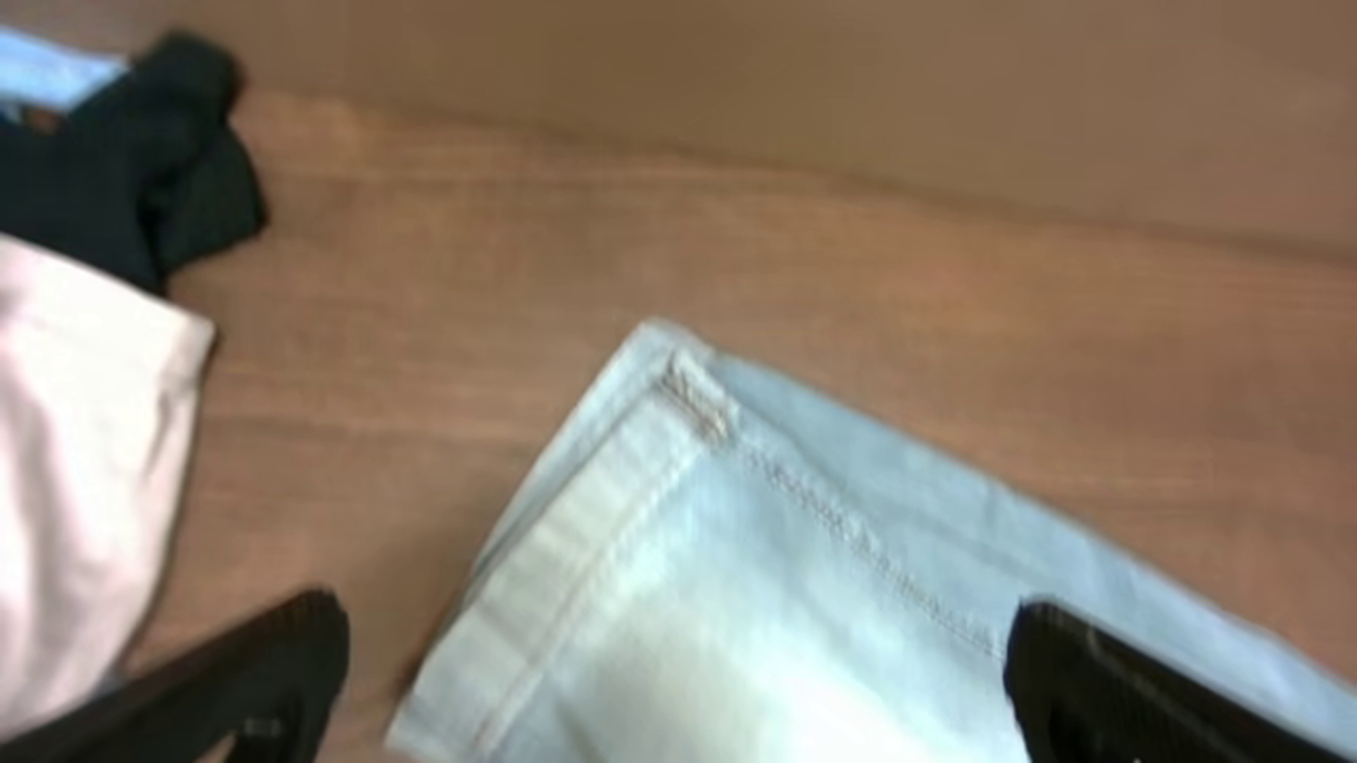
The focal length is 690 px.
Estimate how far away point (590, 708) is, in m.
0.27
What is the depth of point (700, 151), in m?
0.36
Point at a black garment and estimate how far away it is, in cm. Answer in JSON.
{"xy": [149, 157], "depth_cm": 28.8}
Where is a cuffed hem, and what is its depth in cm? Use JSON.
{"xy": [558, 560], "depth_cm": 28.6}
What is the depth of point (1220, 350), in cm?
37.7
